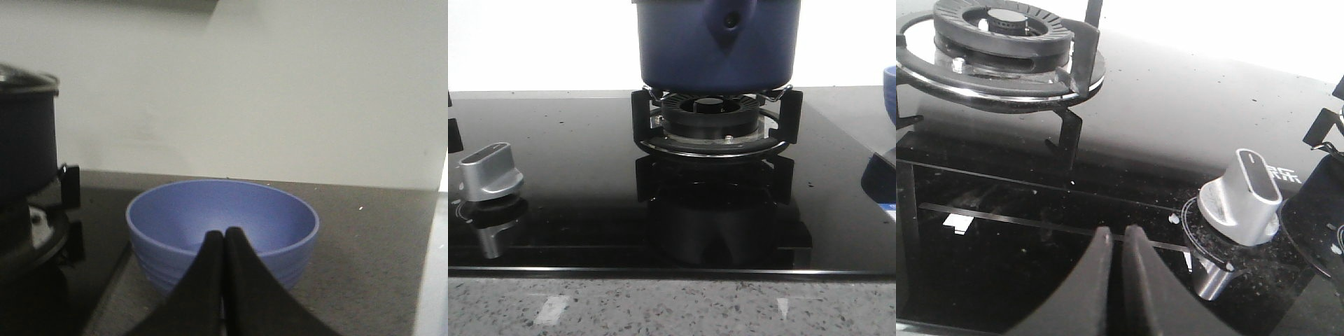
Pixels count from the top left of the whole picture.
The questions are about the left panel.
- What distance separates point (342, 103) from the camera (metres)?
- 0.577 m
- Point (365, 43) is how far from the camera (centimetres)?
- 55.3 cm
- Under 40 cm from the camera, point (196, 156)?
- No
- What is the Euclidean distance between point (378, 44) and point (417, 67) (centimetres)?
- 7.6 cm
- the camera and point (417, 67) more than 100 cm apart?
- No
